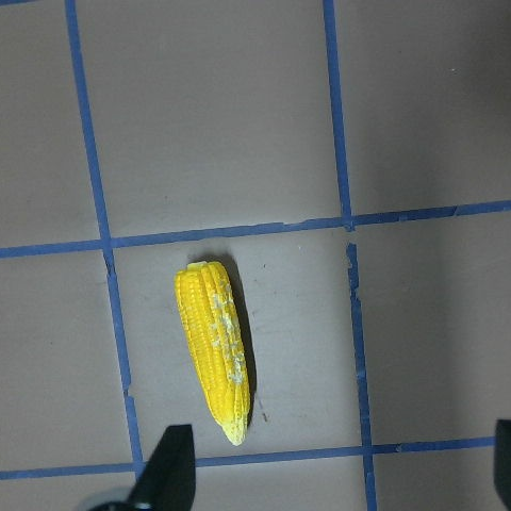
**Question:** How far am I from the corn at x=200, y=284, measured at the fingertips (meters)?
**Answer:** 0.301

